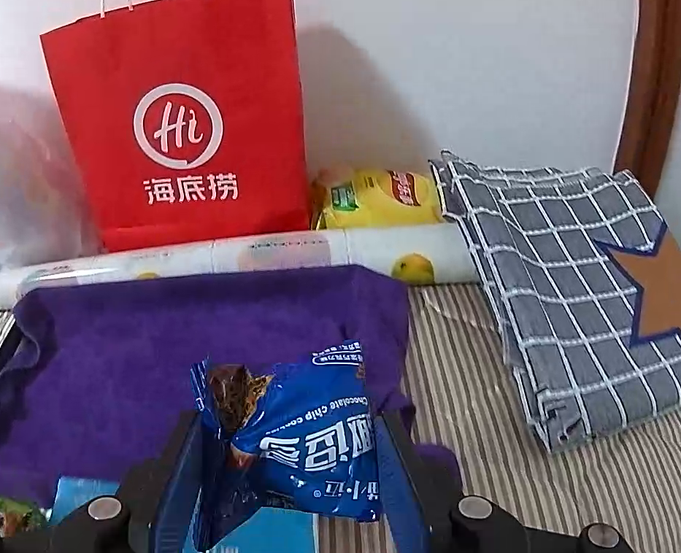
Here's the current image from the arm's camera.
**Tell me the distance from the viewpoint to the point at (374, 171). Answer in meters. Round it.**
0.52 m

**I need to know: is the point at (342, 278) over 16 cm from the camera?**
Yes

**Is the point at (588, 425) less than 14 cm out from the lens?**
No

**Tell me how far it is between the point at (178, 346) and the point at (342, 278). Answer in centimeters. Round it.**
16 cm

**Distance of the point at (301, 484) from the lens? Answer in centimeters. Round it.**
10 cm

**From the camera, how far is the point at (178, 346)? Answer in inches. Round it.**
14 in

